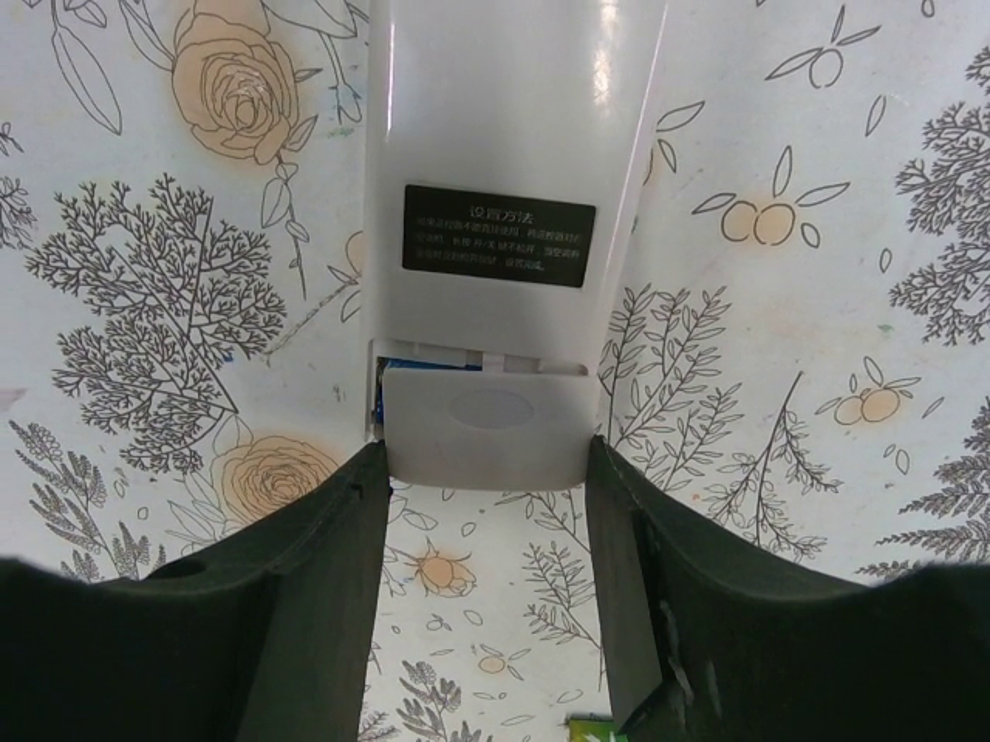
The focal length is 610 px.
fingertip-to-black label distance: 6 cm
